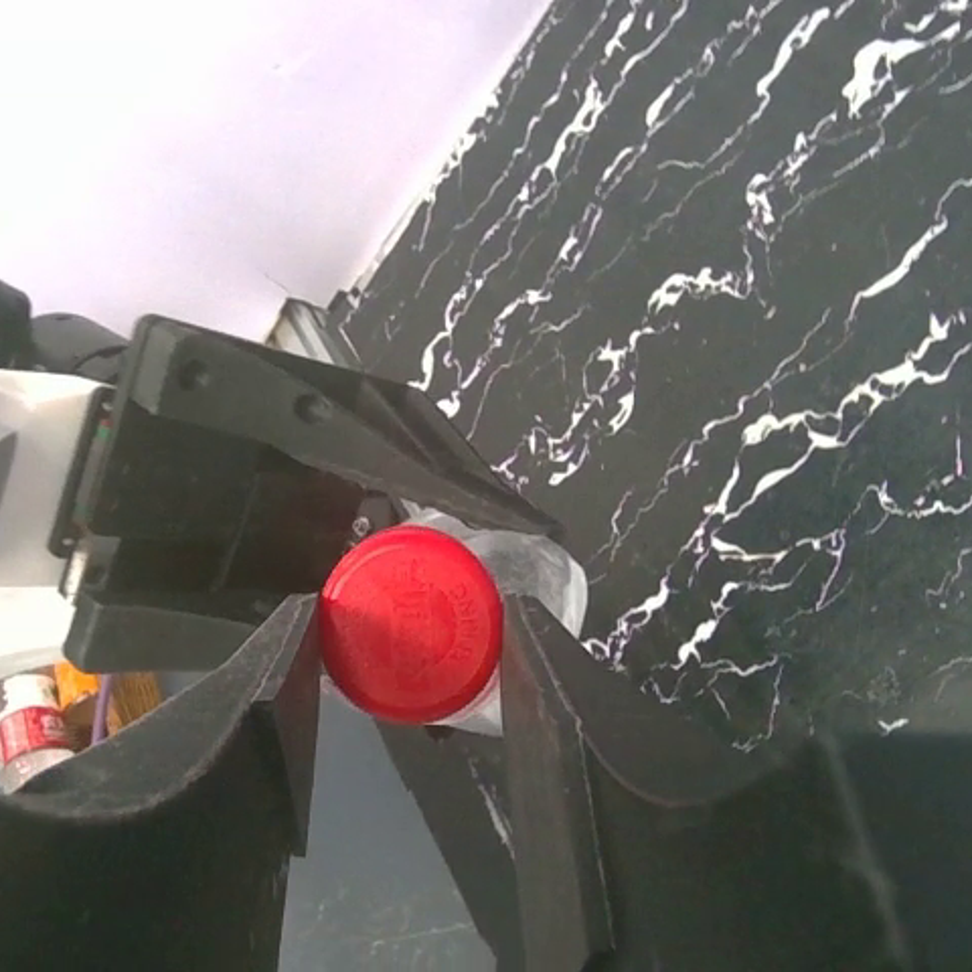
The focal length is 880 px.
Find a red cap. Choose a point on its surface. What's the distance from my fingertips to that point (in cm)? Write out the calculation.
Where the fingertips would meet: pixel (415, 607), depth ≈ 14.9 cm
Red cap: pixel (410, 606), depth ≈ 14.0 cm
Ahead = object depth - fingertip depth = 14.0 - 14.9 = -0.9 cm
Right of the fingertips ≈ -0.1 cm
Down from the fingertips ≈ -0.1 cm
Total distance = sqrt(ahead^2 + right^2 + down^2) = sqrt((-0.9)^2 + (-0.1)^2 + (-0.1)^2) = 0.9 cm
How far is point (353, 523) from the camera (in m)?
0.303
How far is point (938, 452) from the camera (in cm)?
40.1
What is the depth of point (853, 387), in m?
0.434
